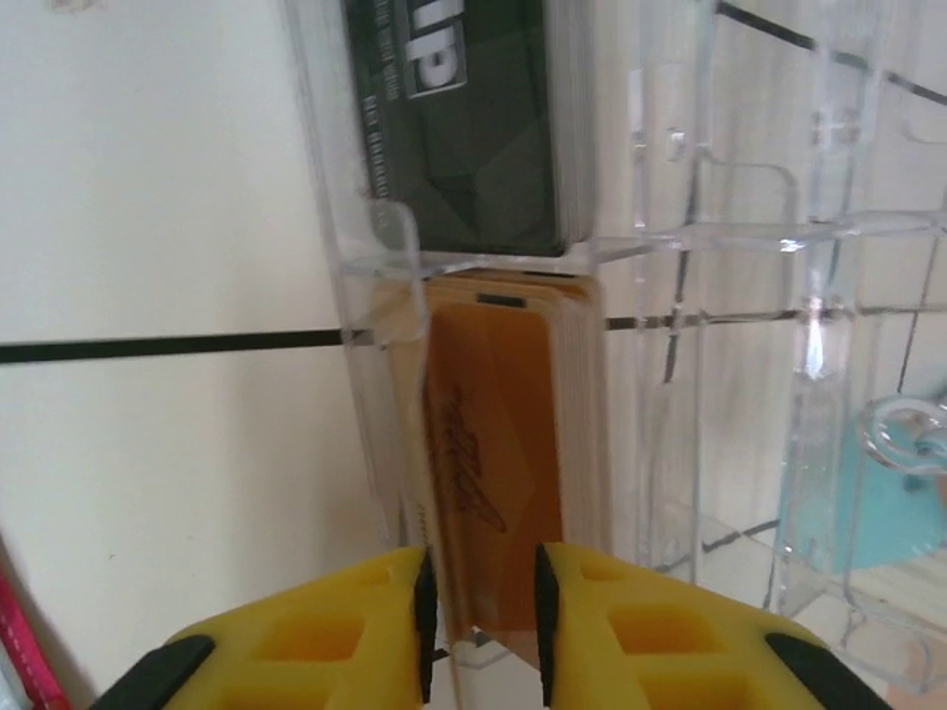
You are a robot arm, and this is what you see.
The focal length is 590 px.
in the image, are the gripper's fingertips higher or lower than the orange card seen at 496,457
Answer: lower
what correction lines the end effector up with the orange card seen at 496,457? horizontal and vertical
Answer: 0.2 centimeters to the right, 0.3 centimeters up
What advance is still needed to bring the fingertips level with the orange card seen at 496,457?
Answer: 2.8 centimeters
